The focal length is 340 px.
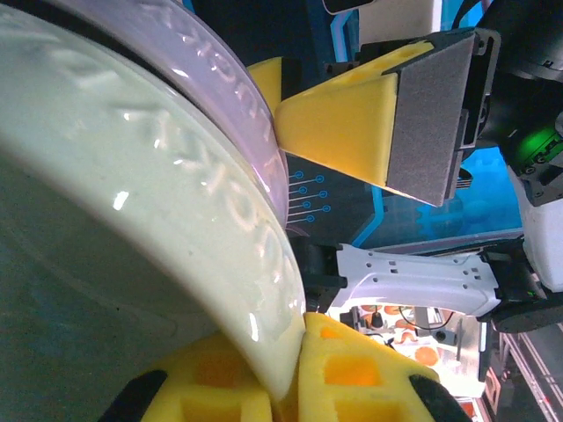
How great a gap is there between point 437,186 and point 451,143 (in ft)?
0.052

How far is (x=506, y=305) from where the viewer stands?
1.298ft

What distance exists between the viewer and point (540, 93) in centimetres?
21.6

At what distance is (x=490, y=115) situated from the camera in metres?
0.207

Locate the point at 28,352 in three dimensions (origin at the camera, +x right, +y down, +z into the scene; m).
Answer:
(-0.098, 0.055, 0.131)

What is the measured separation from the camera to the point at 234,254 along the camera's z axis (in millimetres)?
62

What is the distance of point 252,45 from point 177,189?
1.894 feet

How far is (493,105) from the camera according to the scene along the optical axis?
0.675 ft

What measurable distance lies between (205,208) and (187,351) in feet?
0.104

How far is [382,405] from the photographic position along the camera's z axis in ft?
0.187

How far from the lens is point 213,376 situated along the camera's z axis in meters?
0.065

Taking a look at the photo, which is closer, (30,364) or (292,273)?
(292,273)

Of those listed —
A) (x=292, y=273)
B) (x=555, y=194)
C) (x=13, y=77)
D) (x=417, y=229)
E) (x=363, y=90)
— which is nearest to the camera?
(x=13, y=77)

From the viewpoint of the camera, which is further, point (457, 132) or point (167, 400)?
point (457, 132)

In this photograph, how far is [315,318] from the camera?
0.286ft

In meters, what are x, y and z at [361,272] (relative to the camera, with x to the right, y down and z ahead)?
(0.091, 0.069, 0.386)

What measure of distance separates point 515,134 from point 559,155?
0.096ft
